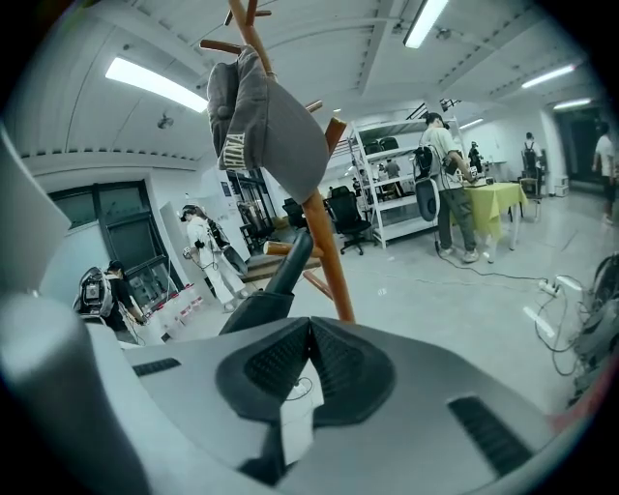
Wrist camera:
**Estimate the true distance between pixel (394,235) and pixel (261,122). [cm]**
approx. 231.0 cm

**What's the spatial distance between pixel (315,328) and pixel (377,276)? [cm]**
approx. 159.0 cm

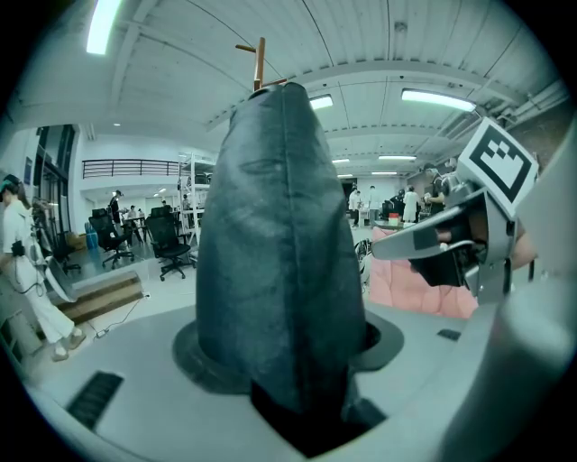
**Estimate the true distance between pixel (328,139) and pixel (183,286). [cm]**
approx. 409.9 cm

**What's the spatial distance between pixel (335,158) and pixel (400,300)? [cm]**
approx. 439.5 cm

